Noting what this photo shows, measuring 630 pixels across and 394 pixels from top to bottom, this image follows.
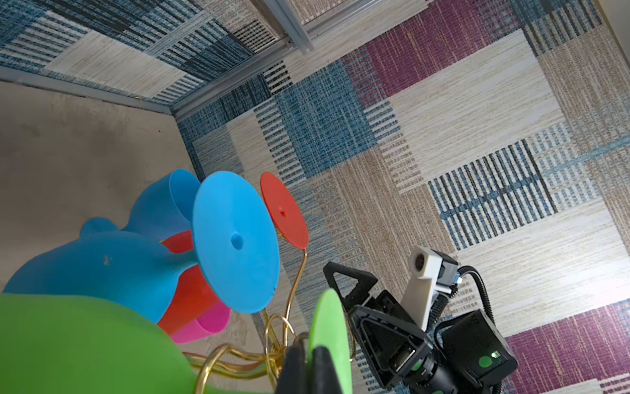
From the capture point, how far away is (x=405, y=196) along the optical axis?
77.9 cm

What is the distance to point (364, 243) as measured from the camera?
81.4 centimetres

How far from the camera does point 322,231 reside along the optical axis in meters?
0.836

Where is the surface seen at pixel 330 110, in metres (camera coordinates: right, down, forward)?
(0.035, -0.198, 0.802)

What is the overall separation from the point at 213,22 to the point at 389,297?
0.557 metres

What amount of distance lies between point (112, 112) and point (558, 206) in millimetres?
919

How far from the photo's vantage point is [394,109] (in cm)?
76.6

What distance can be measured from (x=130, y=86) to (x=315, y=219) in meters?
0.497

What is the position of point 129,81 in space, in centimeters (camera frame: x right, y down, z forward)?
(-38.7, -22.6, 67.6)

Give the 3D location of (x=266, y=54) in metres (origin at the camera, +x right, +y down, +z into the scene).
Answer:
(-0.121, -0.329, 0.804)

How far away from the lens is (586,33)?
66.3cm

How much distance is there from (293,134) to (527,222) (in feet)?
1.828

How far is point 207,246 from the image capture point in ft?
0.526

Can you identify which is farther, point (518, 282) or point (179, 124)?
point (179, 124)

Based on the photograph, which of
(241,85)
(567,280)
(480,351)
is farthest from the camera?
(241,85)

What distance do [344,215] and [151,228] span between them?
464 mm

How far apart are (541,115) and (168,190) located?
0.729 metres

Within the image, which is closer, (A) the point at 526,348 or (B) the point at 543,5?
(B) the point at 543,5

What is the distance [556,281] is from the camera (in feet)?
2.382

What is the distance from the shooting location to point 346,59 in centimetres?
78.1

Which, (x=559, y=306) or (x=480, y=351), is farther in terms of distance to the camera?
(x=559, y=306)

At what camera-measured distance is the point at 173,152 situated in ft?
2.520

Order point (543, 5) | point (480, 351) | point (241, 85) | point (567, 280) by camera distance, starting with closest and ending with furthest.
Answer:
point (480, 351), point (543, 5), point (567, 280), point (241, 85)
